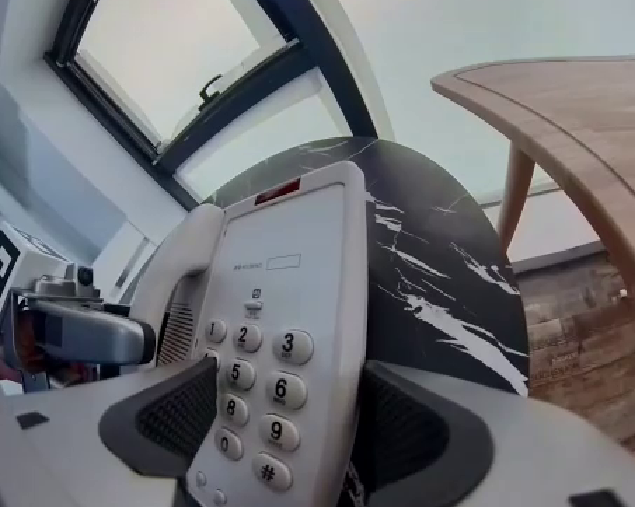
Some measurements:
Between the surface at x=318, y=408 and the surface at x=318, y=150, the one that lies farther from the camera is the surface at x=318, y=150.
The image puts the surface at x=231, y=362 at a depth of 8.6 cm.
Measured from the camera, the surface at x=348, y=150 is 29.2 cm away.
